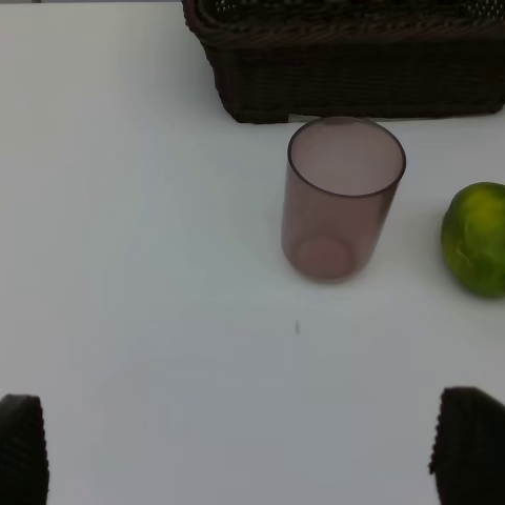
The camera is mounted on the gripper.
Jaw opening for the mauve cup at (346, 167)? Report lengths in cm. 6.2 centimeters
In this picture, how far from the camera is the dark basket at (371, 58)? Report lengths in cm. 46.7 centimeters
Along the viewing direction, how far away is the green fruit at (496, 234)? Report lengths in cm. 39.9 centimeters
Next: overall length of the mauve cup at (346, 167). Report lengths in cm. 10.6 centimeters
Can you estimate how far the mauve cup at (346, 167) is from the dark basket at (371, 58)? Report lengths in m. 0.120 meters
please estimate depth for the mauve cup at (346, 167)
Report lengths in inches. 15.5 inches
